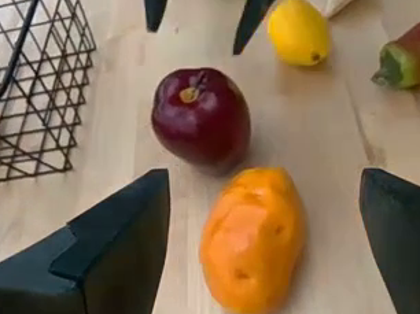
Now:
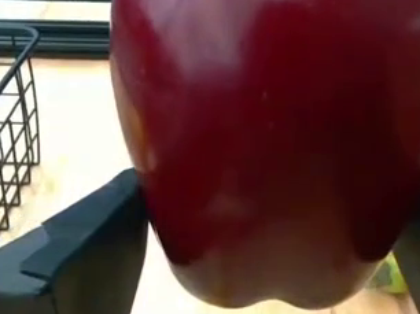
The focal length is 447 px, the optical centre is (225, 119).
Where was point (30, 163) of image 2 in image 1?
[88, 49]
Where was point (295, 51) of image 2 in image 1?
moved
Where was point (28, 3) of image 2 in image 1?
out of view
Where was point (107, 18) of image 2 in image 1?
out of view
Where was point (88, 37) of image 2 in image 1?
out of view
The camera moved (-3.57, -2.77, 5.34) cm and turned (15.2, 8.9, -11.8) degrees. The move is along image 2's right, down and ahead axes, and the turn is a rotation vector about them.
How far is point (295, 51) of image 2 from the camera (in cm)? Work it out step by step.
Same point in image 1: it moved, so can't triangulate
Estimated depth ≈ 6.5 cm
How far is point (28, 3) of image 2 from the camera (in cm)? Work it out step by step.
Same point in image 1: out of view, so can't triangulate
Estimated depth ≈ 69.3 cm
